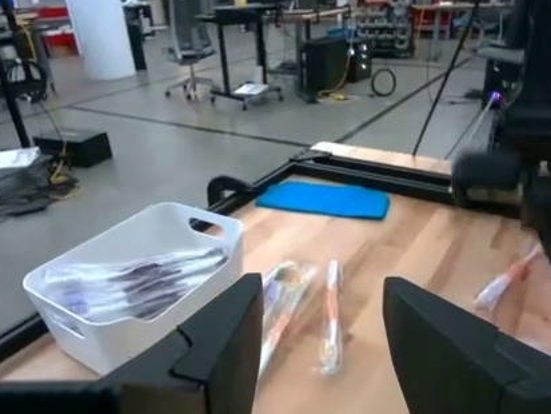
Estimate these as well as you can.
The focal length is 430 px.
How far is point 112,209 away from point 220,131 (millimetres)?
About 1443 millimetres
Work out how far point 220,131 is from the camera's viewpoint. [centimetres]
About 380.9 centimetres
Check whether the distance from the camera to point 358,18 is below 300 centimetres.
No
